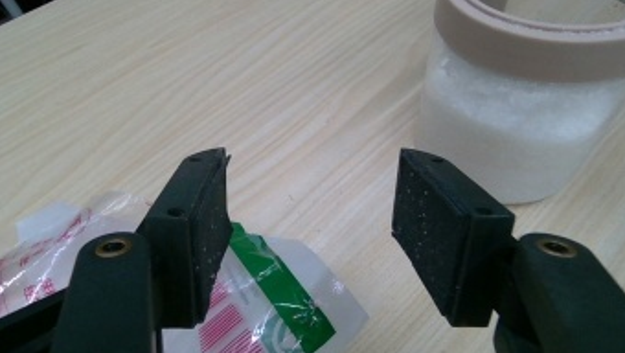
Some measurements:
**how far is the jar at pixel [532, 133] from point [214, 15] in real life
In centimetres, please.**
Close to 27.6 centimetres.

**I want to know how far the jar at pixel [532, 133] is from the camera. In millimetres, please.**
It's about 159 millimetres away.

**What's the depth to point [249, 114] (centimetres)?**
I'd say 25.6 centimetres.

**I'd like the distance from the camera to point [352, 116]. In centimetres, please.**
I'd estimate 24.7 centimetres.

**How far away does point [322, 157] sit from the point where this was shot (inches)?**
9.0 inches.

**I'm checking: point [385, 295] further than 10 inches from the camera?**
No

